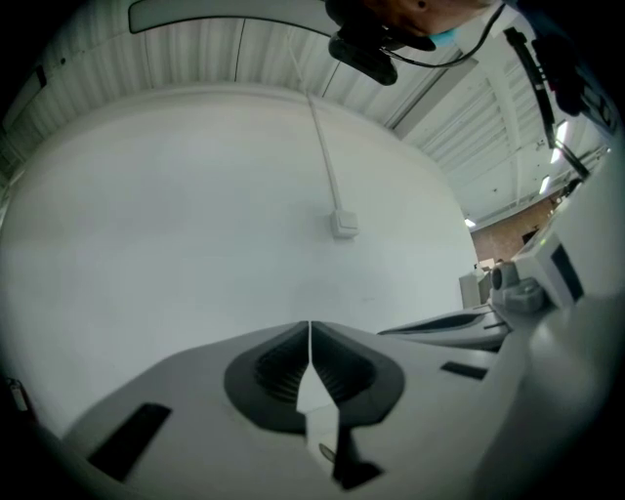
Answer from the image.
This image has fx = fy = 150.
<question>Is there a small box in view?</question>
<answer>yes</answer>
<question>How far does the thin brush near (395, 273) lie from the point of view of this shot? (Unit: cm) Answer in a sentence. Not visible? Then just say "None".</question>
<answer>None</answer>
